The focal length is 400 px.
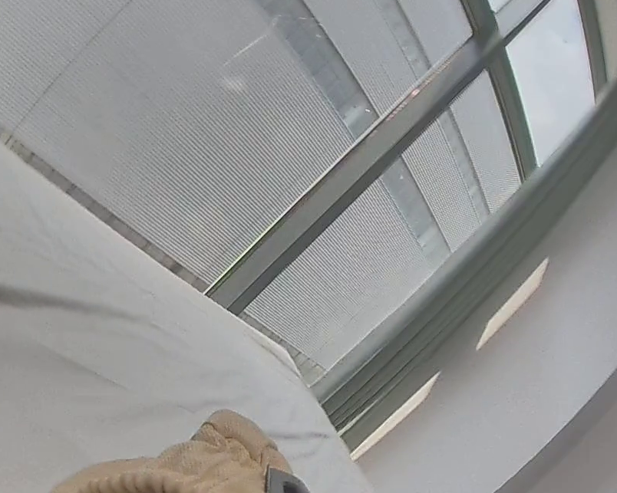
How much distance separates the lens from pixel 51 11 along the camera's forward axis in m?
0.878

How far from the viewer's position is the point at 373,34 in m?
1.426

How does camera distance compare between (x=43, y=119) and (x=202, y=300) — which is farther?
(x=202, y=300)

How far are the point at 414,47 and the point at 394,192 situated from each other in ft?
1.987

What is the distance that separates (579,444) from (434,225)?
5.150ft

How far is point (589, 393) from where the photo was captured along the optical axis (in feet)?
5.355

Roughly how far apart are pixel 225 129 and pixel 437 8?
40.89 inches

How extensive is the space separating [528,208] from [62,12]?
7.130ft

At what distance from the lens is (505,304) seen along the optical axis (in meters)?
2.109

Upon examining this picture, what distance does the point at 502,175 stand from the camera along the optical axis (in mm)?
2036

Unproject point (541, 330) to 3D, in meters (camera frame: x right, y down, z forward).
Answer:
(1.226, 0.421, 1.930)

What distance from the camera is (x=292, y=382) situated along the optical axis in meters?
1.415

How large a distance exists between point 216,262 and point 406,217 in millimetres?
856

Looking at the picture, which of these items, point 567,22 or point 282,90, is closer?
point 282,90

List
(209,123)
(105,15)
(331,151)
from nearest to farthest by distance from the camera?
(105,15) → (209,123) → (331,151)

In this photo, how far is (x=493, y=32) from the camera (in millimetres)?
1584

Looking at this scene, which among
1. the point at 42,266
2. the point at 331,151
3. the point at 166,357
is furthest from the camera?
the point at 331,151

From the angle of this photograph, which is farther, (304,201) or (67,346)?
(304,201)

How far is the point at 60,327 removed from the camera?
1.750 ft

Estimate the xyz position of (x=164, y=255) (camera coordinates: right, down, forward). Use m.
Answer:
(-0.528, 0.031, 1.405)

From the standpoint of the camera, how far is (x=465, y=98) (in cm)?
167.7

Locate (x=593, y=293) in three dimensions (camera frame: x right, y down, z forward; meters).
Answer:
(1.511, 0.226, 1.884)

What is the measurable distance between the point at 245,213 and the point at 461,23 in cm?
126.1
